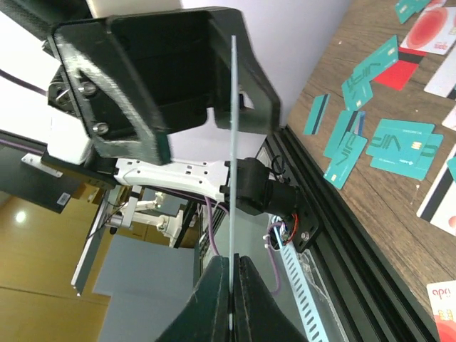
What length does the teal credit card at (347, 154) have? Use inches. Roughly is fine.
~3 in.

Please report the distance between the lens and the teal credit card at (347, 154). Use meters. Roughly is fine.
~0.44 m.

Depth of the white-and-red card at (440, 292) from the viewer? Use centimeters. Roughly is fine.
~26 cm.

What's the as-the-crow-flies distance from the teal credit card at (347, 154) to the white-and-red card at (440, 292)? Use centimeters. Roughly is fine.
~23 cm.

